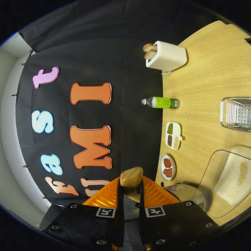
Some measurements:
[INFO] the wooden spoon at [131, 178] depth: 10 cm
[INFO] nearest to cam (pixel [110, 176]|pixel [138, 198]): Pixel [138, 198]
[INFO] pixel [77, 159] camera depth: 78 cm
